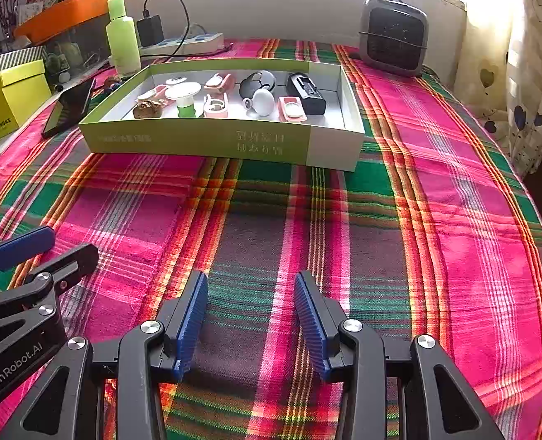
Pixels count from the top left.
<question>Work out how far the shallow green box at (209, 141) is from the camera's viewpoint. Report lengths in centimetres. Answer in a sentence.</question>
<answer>In camera coordinates, the shallow green box at (209, 141) has a depth of 17.8 cm.</answer>
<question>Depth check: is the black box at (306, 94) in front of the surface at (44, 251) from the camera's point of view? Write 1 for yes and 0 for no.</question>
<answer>0</answer>
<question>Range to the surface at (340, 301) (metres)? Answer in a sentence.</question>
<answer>From the viewpoint of this photo, the surface at (340, 301) is 0.124 m away.</answer>
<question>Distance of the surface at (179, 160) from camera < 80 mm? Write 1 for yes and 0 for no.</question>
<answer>0</answer>
